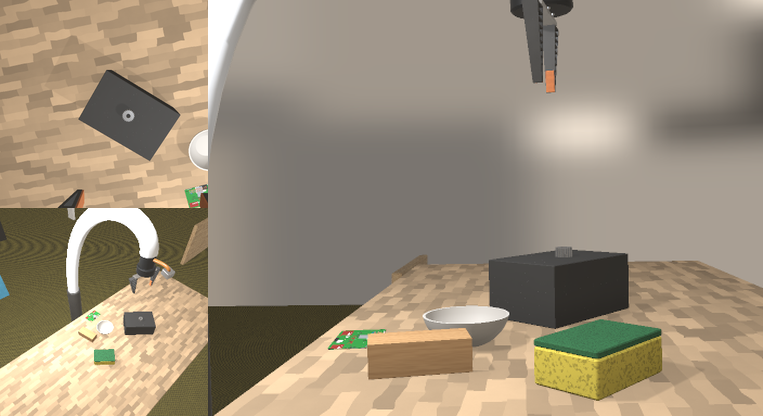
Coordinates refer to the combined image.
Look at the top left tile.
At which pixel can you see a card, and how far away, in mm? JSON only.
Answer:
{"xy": [207, 188], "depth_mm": 454}

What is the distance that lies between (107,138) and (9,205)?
310 millimetres

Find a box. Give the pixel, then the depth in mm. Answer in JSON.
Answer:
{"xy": [144, 107], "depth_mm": 372}

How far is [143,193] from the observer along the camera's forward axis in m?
0.484

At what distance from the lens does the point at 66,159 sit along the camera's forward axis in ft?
1.641

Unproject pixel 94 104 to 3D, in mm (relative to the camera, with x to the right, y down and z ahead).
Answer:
(-17, 1, 387)

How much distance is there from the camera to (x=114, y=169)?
0.485 meters

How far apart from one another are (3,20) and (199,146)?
20.33 inches

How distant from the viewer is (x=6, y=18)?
0.465 meters

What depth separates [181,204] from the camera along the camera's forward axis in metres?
0.473

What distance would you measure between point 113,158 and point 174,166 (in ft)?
0.489

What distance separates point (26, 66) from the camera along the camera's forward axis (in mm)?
476

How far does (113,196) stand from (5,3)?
503mm

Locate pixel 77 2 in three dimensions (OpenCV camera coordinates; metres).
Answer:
(-0.054, -0.214, 0.434)

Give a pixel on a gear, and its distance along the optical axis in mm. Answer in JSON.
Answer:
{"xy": [128, 118], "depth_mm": 368}

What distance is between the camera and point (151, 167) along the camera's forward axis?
1.539ft

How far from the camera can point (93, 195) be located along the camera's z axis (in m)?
0.506
